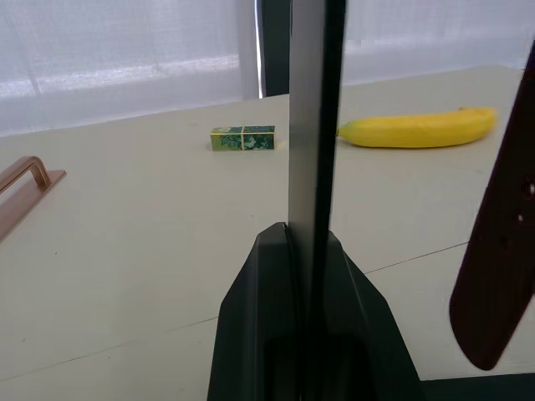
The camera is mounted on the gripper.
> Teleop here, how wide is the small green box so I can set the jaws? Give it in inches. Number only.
1
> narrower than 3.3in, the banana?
yes
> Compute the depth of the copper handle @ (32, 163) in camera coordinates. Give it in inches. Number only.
13
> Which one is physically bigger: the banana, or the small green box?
banana
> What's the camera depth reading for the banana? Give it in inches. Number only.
13
